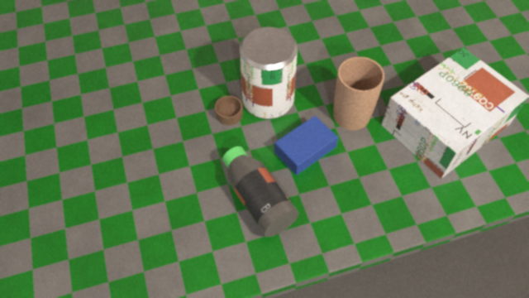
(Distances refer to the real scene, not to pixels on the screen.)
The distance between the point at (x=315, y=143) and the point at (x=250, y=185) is 11.3 cm.
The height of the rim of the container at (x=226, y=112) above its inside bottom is 1.4 cm.
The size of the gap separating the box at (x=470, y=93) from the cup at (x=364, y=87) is 1.5 cm.
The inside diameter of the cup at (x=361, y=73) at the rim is 5.4 cm.
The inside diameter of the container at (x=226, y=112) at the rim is 3.5 cm.
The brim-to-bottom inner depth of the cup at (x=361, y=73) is 8.3 cm.
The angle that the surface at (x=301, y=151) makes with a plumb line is 90 degrees.
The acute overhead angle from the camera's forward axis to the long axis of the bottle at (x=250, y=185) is 32 degrees.
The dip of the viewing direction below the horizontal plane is 57 degrees.
